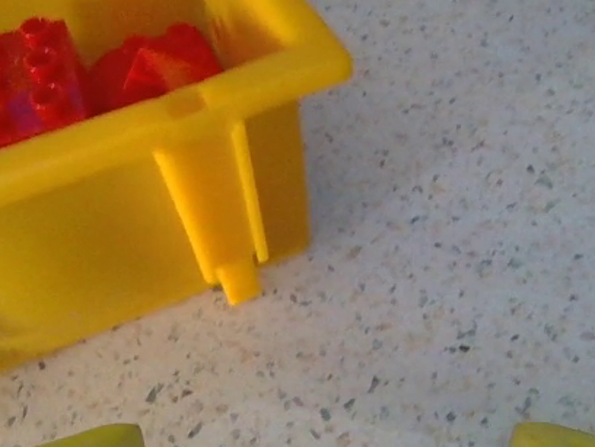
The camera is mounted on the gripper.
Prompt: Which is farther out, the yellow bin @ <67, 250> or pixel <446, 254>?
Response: pixel <446, 254>

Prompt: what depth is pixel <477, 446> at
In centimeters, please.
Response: 14.3 cm

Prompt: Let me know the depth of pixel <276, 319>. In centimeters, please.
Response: 16.8 cm

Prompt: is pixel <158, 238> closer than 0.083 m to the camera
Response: no

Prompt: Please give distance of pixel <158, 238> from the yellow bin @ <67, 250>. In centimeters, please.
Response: 2.1 cm

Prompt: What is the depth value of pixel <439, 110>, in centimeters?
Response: 21.4 cm

